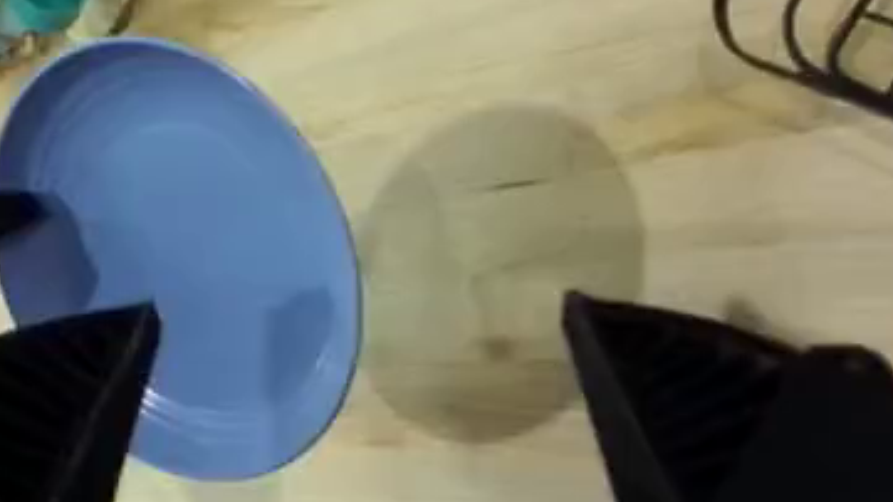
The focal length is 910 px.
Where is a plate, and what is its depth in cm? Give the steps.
Pixel: (196, 223)
Endpoints: (31, 83), (327, 422)
Size in the image = sqrt((327 - 31)^2 + (422 - 83)^2) = 450 px
Actual size: about 16.9 cm
Distance = focal length * actual size / size in the image = 910 * 16.9 / 450 = 34.2 cm
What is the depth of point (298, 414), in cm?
33.3
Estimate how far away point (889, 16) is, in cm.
36.5
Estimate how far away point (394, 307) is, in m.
0.512
